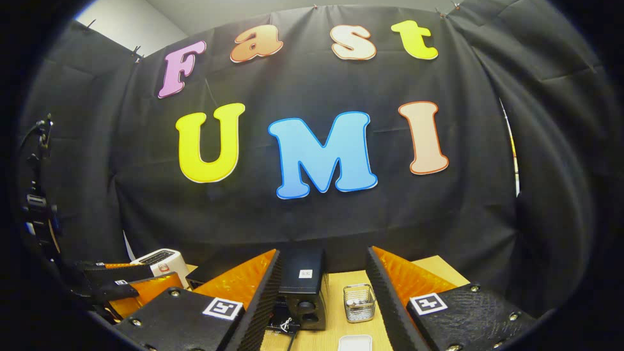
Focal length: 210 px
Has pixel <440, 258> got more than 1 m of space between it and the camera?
no
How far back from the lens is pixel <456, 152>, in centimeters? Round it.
62 cm from the camera.
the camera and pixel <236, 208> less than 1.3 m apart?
yes
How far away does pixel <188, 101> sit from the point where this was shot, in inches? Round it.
I'd estimate 27 in.
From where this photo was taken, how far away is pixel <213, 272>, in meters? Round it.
Around 0.42 m.
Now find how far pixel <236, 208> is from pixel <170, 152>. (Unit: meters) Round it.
Around 0.37 m.
